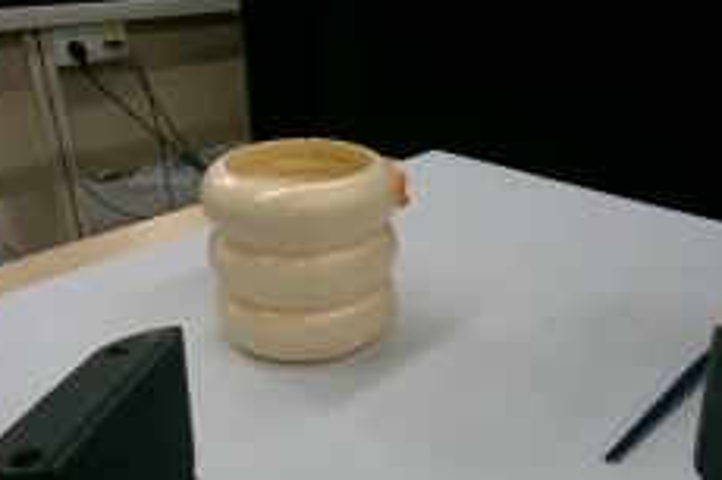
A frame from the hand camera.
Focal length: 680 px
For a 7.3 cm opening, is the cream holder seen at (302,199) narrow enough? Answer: no
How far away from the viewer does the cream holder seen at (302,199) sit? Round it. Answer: 32 cm
